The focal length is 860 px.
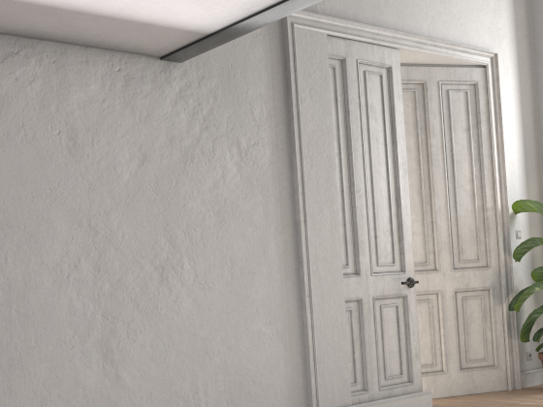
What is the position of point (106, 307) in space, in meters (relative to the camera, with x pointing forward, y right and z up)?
(4.96, -0.95, -0.60)

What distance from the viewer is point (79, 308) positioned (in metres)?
4.86

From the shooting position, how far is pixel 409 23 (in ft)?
22.6

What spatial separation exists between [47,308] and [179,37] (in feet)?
5.54

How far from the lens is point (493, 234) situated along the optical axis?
7.31m

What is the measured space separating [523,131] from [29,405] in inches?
198

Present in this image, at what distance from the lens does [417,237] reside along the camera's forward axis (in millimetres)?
7149

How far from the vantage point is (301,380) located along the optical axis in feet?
19.0

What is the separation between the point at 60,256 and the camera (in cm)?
483

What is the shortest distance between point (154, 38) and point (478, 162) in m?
3.46

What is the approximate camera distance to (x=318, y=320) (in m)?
5.94

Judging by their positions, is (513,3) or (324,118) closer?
(324,118)

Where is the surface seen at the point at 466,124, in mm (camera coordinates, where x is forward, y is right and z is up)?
(7386, 1680, 679)

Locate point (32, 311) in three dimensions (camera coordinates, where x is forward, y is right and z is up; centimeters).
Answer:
(469, -129, -59)

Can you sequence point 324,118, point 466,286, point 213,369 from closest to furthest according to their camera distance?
1. point 213,369
2. point 324,118
3. point 466,286

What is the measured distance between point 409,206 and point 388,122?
672 millimetres

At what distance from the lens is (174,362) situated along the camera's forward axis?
5.19 meters

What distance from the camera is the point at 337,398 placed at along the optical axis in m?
5.96

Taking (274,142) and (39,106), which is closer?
(39,106)

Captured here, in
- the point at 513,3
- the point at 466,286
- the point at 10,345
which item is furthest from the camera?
the point at 513,3

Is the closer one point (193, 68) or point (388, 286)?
point (193, 68)

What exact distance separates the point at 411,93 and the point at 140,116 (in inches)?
112

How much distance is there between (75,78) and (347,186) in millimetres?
2185
